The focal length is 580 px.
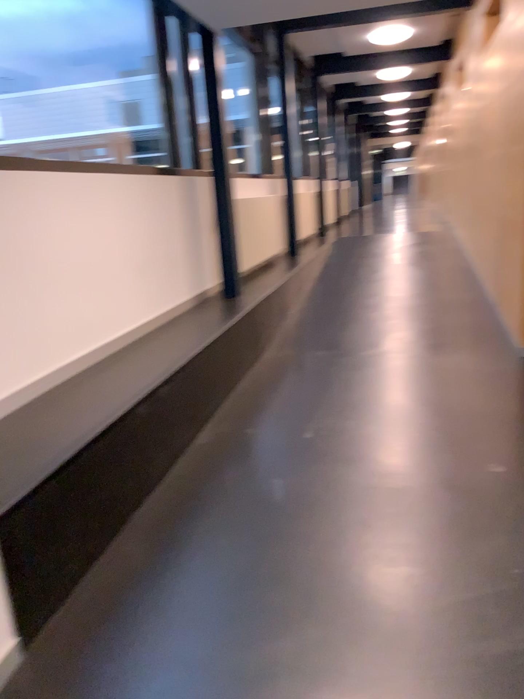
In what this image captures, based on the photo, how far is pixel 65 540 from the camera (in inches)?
86.1

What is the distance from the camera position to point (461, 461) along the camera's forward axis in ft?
9.50

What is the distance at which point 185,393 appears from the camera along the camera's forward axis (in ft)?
11.6

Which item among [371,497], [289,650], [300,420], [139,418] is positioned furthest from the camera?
[300,420]

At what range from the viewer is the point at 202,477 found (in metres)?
2.92

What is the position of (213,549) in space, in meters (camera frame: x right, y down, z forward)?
(-0.19, 0.82, 2.31)

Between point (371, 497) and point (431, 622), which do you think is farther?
point (371, 497)

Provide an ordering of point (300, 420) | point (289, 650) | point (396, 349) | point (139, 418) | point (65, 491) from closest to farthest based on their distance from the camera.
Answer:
1. point (289, 650)
2. point (65, 491)
3. point (139, 418)
4. point (300, 420)
5. point (396, 349)

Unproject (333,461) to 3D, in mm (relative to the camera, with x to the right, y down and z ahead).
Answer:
(372, 616, 2990)

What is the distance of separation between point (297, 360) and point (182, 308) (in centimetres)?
104

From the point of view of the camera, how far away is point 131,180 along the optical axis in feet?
12.9

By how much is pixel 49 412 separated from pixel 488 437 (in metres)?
2.26

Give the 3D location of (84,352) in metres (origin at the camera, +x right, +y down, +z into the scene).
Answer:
(-1.03, 0.06, 3.40)

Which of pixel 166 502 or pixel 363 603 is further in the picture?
pixel 166 502

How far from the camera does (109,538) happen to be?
249 cm

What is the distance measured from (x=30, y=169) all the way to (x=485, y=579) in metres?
2.68

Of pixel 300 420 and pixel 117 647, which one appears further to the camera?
pixel 300 420

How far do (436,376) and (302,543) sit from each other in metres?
2.16

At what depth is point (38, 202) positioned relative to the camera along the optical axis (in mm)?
2932

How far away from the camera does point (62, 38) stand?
4355 mm

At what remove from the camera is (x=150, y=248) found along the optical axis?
429cm

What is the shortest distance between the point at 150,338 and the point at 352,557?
7.02 ft

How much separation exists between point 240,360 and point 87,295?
63.7 inches
